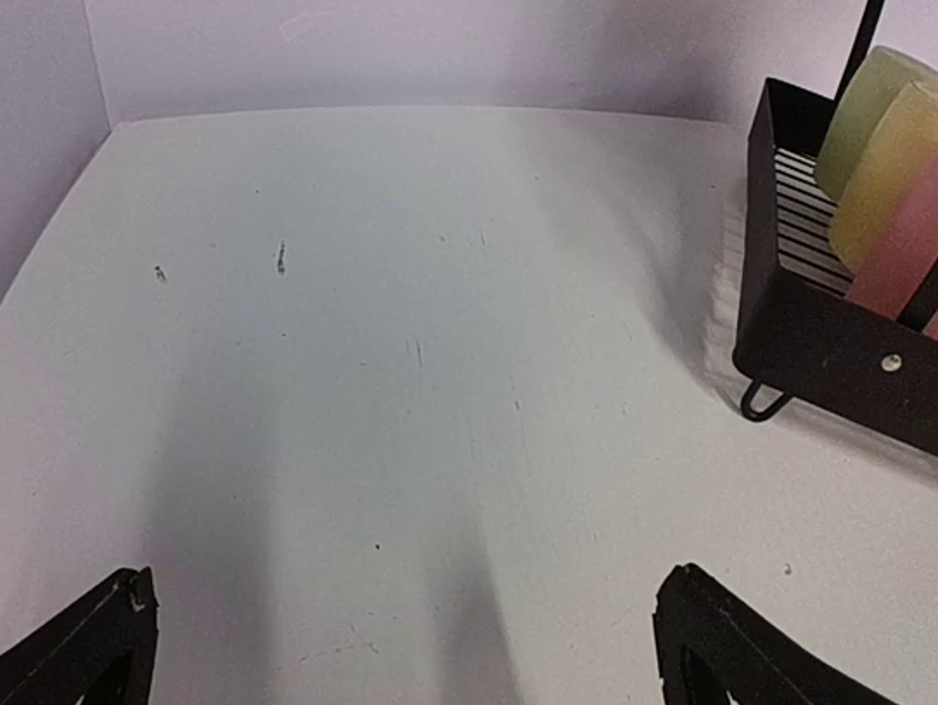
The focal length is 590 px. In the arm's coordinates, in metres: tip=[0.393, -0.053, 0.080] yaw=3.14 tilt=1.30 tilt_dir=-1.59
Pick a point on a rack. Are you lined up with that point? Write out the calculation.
Rack: pixel (826, 352)
Where the gripper would land if lowered vertically: (397, 698)
Gap right in the picture: about 0.158 m
Gap up in the picture: about 0.091 m
Picture right, in the arm's axes = (cos(yaw), sin(yaw)) = (cos(3.14), sin(3.14)) = (-1.000, 0.002)
Picture up, in the arm's axes = (-sin(yaw), cos(yaw)) = (-0.002, -1.000)
Move = gap right * picture right + gap up * picture up = 0.158 * (-1.000, 0.002) + 0.091 * (-0.002, -1.000) = (-0.158, -0.091) m
Goal = tip + move = (0.393, -0.053) + (-0.158, -0.091) = (0.235, -0.144) m
Distance to move = sqrt((-0.158)^2 + (-0.091)^2) = 0.182 m
Lined up (within 0.02 m)? 0.182 >= 0.02, so no
